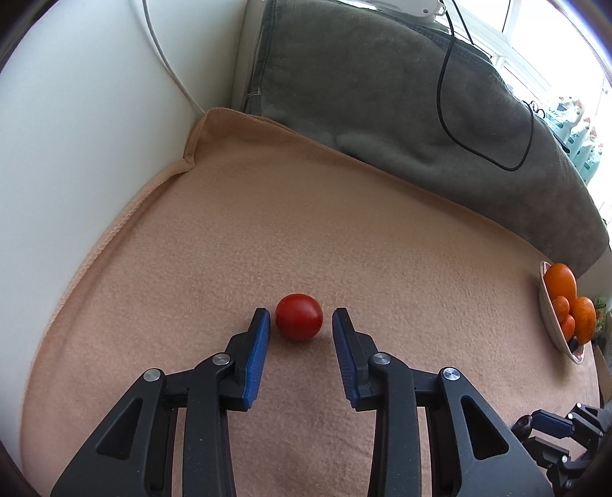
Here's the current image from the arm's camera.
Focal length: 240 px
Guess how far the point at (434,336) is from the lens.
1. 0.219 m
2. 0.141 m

2

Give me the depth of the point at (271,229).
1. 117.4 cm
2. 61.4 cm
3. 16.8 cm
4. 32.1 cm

3

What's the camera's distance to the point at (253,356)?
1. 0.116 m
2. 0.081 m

2

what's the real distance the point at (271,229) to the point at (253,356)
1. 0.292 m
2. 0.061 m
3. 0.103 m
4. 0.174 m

3

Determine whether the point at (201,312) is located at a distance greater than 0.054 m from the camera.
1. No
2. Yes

2

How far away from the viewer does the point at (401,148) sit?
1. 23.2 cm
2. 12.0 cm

1

